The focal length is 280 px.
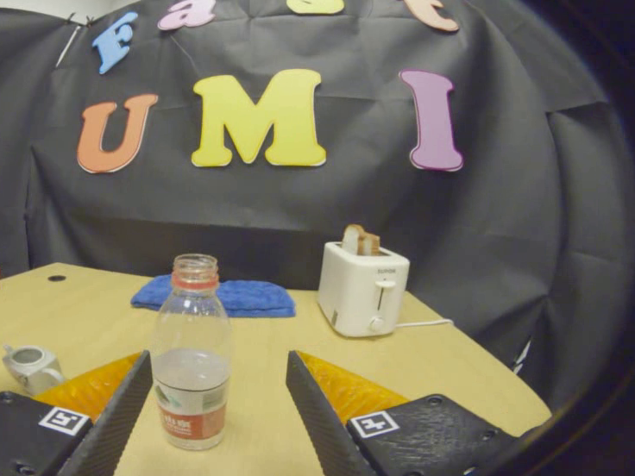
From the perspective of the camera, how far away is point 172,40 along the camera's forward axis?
2.066 ft

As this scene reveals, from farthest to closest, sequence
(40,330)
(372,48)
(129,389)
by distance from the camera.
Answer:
1. (372,48)
2. (40,330)
3. (129,389)

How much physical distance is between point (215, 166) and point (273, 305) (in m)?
0.43

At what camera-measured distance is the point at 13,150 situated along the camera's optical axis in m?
0.53

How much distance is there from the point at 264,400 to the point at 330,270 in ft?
1.15

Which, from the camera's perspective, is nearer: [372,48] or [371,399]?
[371,399]

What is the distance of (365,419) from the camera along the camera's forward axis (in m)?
0.08

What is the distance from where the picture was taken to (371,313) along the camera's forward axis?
1.557 feet

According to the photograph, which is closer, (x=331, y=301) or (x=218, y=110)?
(x=331, y=301)

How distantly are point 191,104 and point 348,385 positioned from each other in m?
0.84

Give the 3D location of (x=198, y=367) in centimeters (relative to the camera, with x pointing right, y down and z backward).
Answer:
(-7.3, 10.1, -15.5)

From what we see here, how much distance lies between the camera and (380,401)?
9.5cm

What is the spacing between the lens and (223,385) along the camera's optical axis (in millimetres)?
173

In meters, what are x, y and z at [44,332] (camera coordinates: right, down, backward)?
(-0.447, 0.200, -0.271)

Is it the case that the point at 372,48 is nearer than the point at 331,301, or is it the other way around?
the point at 331,301

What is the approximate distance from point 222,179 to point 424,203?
52.8 centimetres

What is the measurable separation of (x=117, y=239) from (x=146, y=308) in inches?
14.87

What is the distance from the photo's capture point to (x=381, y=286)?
0.46m

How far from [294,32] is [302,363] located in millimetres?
916

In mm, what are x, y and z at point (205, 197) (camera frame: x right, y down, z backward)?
(-292, -123, -681)

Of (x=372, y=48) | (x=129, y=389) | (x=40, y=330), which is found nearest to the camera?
(x=129, y=389)

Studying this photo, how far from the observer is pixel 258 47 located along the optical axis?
2.066ft

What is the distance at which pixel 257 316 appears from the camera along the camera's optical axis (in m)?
0.55
